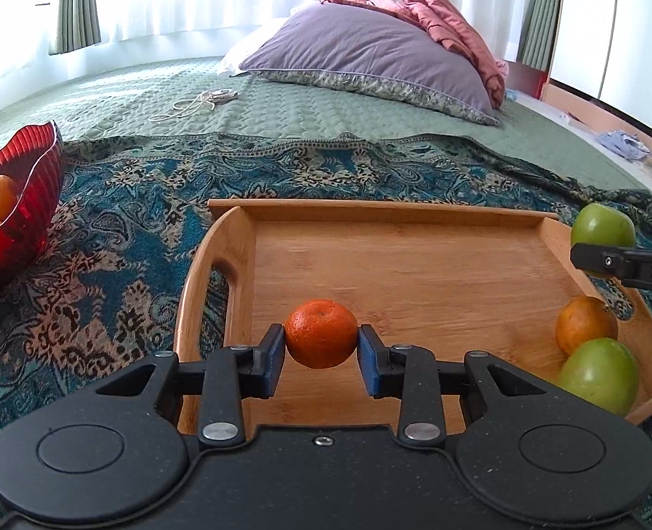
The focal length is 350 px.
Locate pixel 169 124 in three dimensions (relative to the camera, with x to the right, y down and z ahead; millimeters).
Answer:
(-272, -241, 516)

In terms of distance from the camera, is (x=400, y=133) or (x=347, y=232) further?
(x=400, y=133)

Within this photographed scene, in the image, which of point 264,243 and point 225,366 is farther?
point 264,243

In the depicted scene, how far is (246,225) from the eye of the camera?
0.882ft

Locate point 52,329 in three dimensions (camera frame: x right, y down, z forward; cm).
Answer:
(-19.1, 4.8, 18.2)

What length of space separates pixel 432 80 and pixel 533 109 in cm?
64.3

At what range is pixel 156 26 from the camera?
1.101 metres

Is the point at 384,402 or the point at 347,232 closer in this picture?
the point at 384,402

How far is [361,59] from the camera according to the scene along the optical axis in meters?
0.733

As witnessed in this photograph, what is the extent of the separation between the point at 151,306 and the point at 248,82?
77.4 centimetres

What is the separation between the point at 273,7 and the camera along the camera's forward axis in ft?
3.764

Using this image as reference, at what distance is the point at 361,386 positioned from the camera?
18.2 centimetres

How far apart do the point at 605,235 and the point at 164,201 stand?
0.368 metres

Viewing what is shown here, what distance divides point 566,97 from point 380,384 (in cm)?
172.3

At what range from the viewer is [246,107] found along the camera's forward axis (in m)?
0.607

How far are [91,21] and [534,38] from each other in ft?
6.720

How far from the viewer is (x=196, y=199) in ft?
1.047

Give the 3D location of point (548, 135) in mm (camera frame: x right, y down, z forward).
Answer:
(614, -346, 749)

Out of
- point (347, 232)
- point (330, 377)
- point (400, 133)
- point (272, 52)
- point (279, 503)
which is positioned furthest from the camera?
point (272, 52)

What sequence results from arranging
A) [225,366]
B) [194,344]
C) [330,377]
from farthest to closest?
[330,377] → [194,344] → [225,366]

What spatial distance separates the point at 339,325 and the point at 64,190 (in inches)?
15.49

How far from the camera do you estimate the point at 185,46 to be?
1.208 metres

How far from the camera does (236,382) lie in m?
0.082
